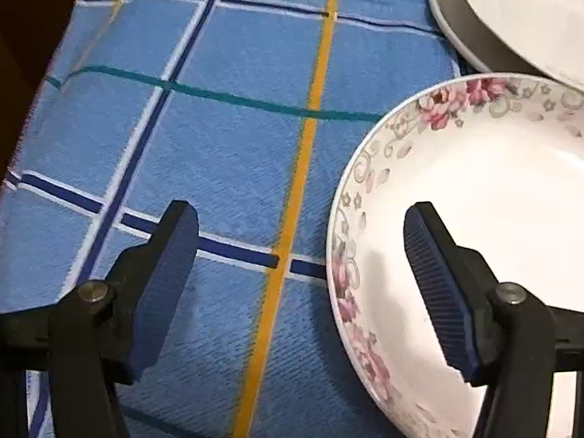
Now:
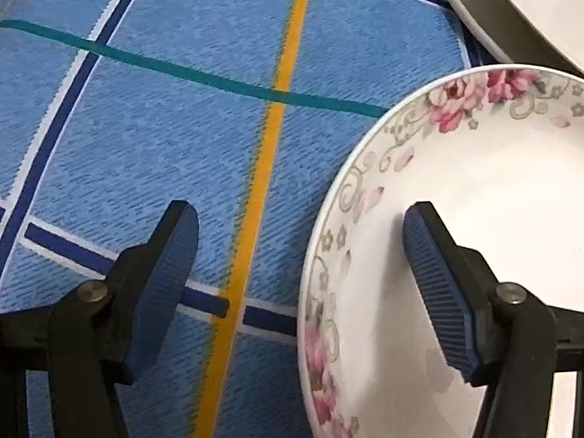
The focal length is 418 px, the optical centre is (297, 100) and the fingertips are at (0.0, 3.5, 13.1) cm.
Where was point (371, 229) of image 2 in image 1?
[383, 196]
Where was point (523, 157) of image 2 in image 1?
[504, 146]
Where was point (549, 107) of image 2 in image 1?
[523, 105]
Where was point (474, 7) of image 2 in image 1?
[465, 36]
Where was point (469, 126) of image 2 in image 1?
[456, 124]
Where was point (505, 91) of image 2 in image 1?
[483, 95]
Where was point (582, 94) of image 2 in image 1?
[550, 92]
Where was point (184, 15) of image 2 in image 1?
[235, 58]
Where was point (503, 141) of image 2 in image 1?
[487, 135]
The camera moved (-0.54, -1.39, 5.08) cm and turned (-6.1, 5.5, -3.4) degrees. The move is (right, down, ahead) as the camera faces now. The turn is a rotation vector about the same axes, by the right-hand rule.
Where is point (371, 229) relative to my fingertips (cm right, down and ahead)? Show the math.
Same point in image 1: (383, 196)
Lens distortion: small
With the camera's turn undone = (383, 196) rotated by (6.1, -5.5, 3.4) degrees = (336, 153)
Disparity in y = 153 - 229 = -76 px
Pixels from centre = 153 - 100 = 53 px
Depth = (focal length · move down - pixels from centre · move ahead) / disparity = (418 · (-1.39) - 53 · 5.08) / (-76) = (-581.02 - 269.24) / (-76) = -850.26 / (-76) = 11.2 cm
Right of the camera ≈ 2.1 cm
Down from the camera ≈ 3.6 cm
Offset = (right, down, depth) - fingertips = (2.1, 3.6, 11.2) - (0.0, 3.5, 13.1) = (2.1, 0.1, -1.9) cm
Would the fingertips close on that exact spot? maybe
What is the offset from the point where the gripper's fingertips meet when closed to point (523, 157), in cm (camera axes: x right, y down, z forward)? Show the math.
Same point in image 1: (504, 146)
Lens distortion: noticeable, but triangulation still works here
With the camera's turn undone = (504, 146) rotated by (6.1, -5.5, 3.4) degrees = (453, 111)
Disparity in x = 453 - 523 = -70 px
Pixels from centre = 453 - 297 = 156 px
Depth = (focal length · move right - pixels from centre · move ahead) / disparity = (418 · (-0.54) - 156 · 5.08) / (-70) = (-225.72 - 792.48) / (-70) = -1018.2 / (-70) = 14.5 cm
Right of the camera ≈ 8.8 cm
Down from the camera ≈ 2.3 cm
Offset = (right, down, depth) - fingertips = (8.8, 2.3, 14.5) - (0.0, 3.5, 13.1) = (8.8, -1.2, 1.4) cm
Would the fingertips close on that exact spot? no
